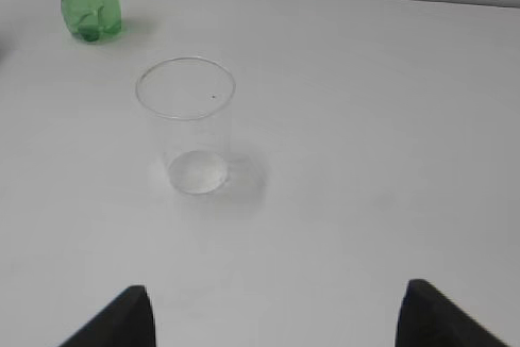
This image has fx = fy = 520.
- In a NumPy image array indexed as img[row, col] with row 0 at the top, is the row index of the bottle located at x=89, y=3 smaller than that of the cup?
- yes
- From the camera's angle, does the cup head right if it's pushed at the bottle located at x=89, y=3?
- no
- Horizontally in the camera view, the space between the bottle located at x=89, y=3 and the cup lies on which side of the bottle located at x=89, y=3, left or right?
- right
